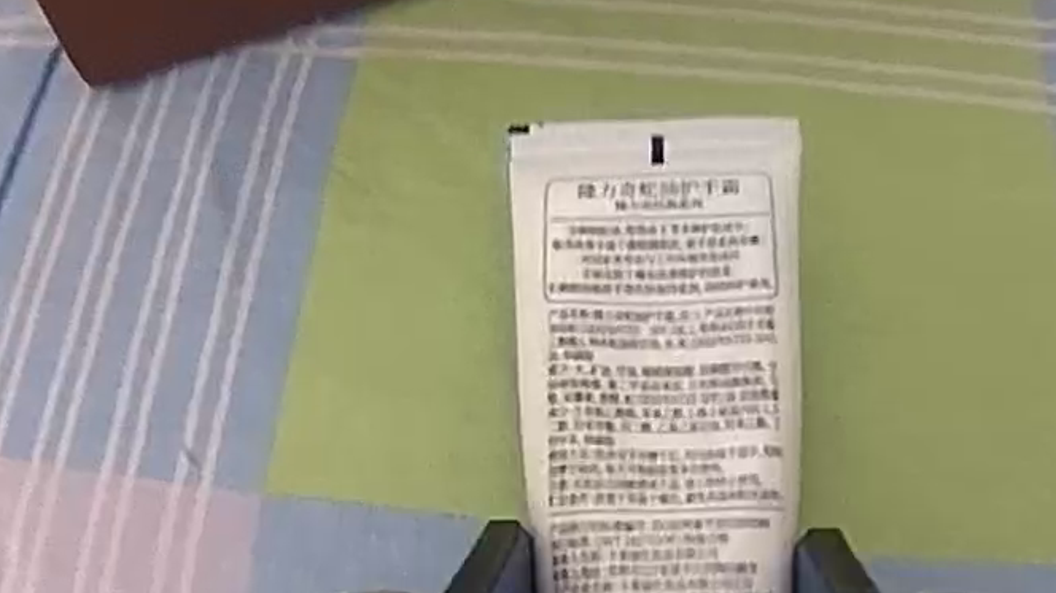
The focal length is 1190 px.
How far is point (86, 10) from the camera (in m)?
0.213
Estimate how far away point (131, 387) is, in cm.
20.3
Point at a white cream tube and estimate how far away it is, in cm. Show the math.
Pixel: (659, 431)
Opposite edges: (525, 498), (799, 498)
Apparent span = 799 − 525 = 274 px
Real span ≈ 3.7 cm
Distance = focal length × real span / apparent span = 1190 × 3.7 / 274 = 16.1 cm
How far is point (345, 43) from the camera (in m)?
0.245
